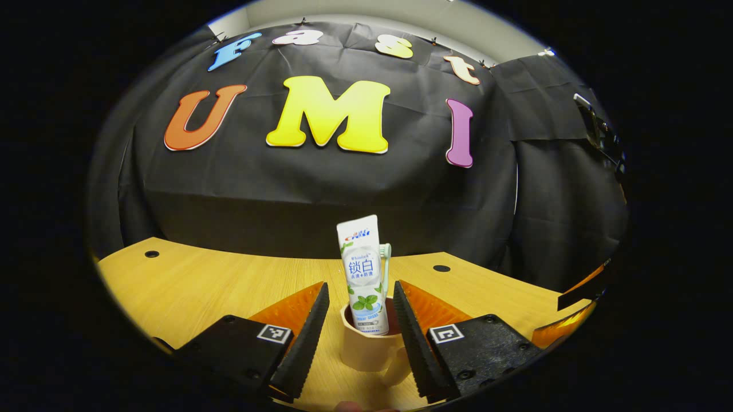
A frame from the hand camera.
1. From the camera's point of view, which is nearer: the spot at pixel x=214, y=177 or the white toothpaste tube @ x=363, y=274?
The white toothpaste tube @ x=363, y=274.
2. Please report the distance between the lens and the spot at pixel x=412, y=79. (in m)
About 0.508 m.
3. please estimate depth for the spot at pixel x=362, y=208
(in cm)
About 50.4 cm.
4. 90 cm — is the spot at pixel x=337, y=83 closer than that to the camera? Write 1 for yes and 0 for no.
1
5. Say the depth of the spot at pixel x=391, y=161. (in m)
About 0.514 m.
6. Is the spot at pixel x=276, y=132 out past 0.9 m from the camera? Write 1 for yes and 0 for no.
0
